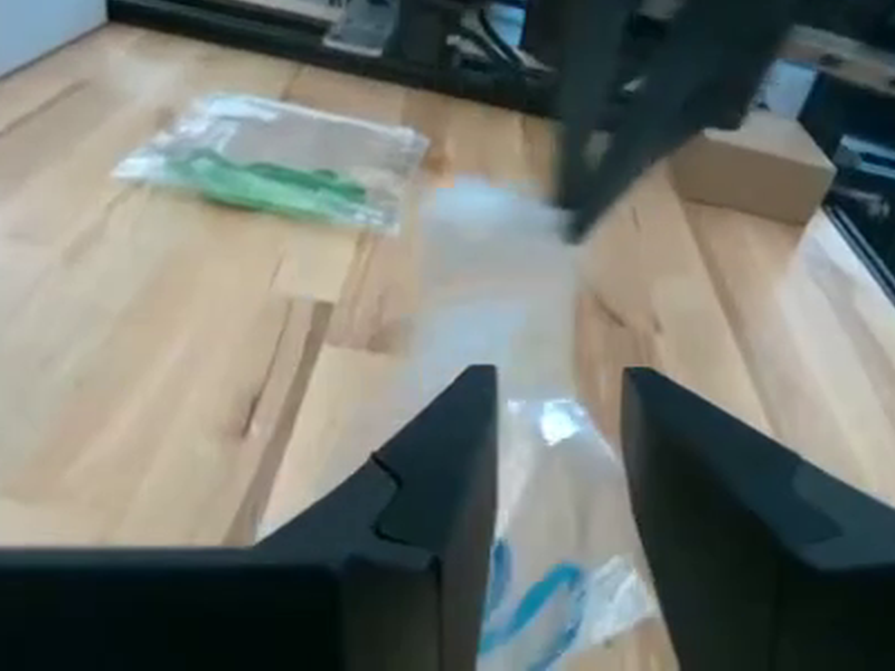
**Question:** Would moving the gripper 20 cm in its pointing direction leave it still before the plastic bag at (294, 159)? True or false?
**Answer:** true

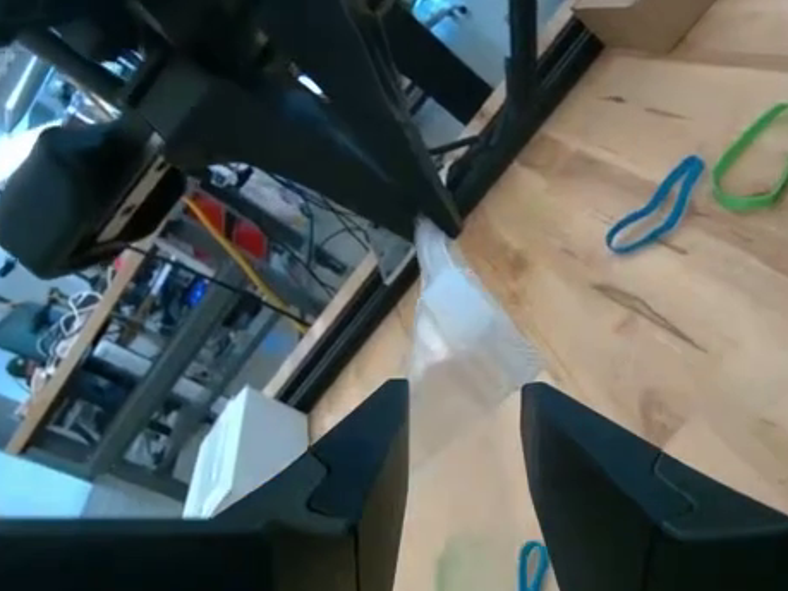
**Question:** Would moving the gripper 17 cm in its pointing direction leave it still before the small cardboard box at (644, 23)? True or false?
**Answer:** true

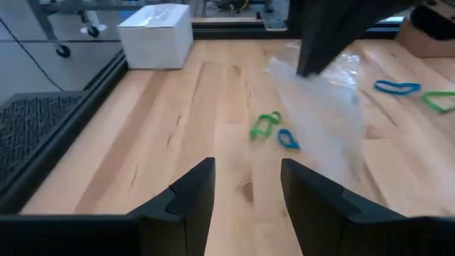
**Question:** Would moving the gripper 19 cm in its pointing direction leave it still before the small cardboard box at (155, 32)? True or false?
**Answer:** true

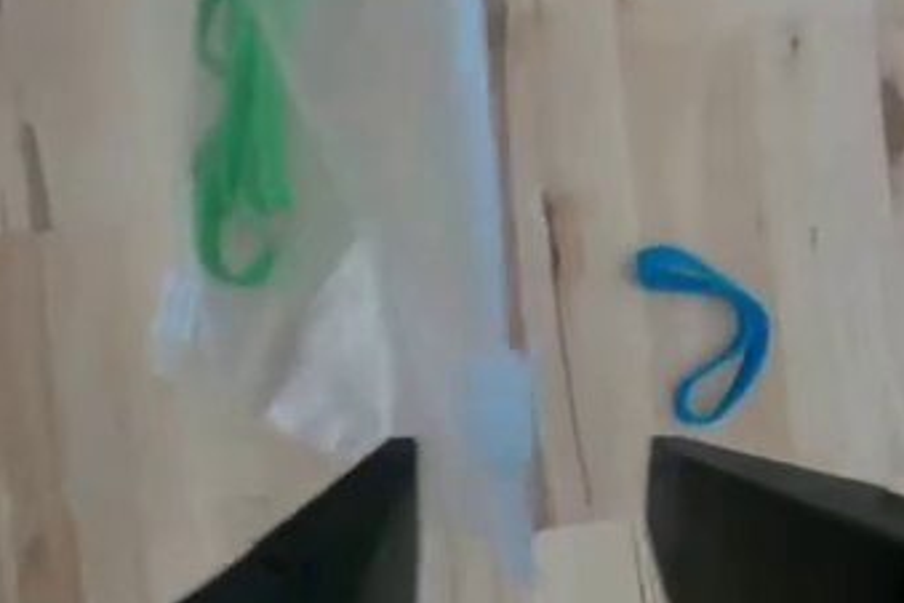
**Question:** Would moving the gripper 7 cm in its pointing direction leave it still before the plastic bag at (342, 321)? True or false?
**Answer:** true

